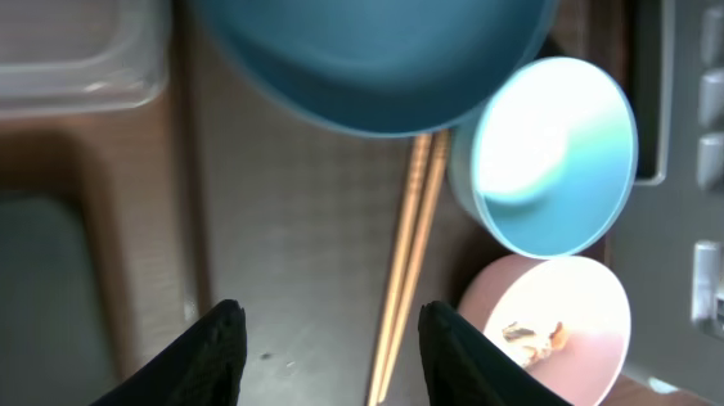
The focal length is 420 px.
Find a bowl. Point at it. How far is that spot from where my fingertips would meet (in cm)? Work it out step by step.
Where the fingertips would meet: at (326, 323), depth ~ 9.5 cm
Bowl: at (563, 289), depth ~ 29.2 cm
Forward = object depth - fingertip depth = 29.2 - 9.5 = 19.7 cm
Right of the fingertips ~ 16.5 cm
Down from the fingertips ~ 4.7 cm
Total distance = sqrt(forward**2 + right**2 + down**2) = sqrt(19.7**2 + 16.5**2 + 4.7**2) = 26.1 cm
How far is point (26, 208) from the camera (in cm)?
21.1
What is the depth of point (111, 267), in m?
0.225
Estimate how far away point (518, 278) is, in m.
0.248
